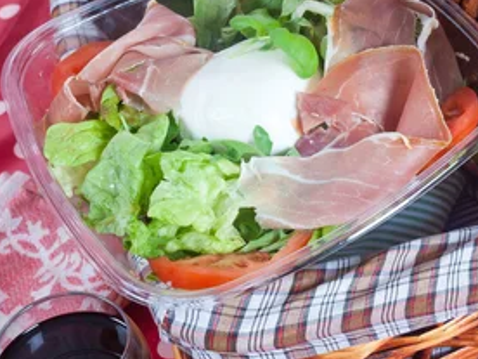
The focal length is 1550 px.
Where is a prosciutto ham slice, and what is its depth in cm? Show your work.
Pixel: (348, 160)
Edges: (264, 226), (426, 73)
Size in the image = sqrt((426 - 264)^2 + (226 - 73)^2) = 223 px
True size ≈ 10.7 cm
Distance from the camera = focal length * true size / size in the image = 1550 * 10.7 / 223 = 74.4 cm
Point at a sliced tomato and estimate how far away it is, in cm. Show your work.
Pixel: (219, 266)
Edges: (158, 278), (307, 243)
Size in the image = sqrt((307 - 158)^2 + (278 - 243)^2) = 153 px
True size ≈ 7.1 cm
Distance from the camera = focal length * true size / size in the image = 1550 * 7.1 / 153 = 71.9 cm
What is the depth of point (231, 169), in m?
0.738
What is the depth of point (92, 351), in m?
0.738
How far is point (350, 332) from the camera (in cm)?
71.6
